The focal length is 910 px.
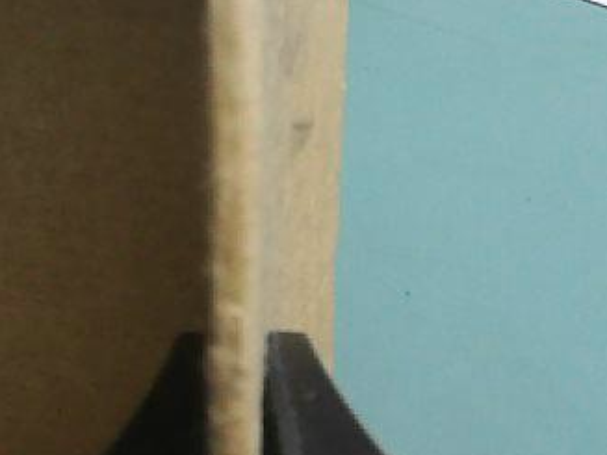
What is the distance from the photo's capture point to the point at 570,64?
0.537 metres

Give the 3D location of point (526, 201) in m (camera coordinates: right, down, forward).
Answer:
(0.118, -0.014, 0.502)

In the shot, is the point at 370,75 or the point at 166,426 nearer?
the point at 166,426

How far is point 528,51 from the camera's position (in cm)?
53.6

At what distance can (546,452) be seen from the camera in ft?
1.496

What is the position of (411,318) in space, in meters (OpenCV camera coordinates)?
(0.053, 0.045, 0.470)

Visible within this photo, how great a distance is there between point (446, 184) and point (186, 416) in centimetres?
41.6

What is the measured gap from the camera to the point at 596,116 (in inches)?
20.73

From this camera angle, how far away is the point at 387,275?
47.6 centimetres

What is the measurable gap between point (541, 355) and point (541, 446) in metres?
0.044

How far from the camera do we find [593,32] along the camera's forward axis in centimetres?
54.7

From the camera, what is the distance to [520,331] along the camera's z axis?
475mm

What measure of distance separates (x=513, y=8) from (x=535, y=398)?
0.227 meters

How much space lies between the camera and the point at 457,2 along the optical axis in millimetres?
542

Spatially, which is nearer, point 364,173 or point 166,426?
point 166,426

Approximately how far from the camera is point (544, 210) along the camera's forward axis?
0.501 metres

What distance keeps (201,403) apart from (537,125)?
1.477 ft

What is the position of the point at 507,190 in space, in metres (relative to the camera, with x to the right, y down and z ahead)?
(0.109, -0.020, 0.503)

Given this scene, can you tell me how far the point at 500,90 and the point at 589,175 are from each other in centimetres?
6.7
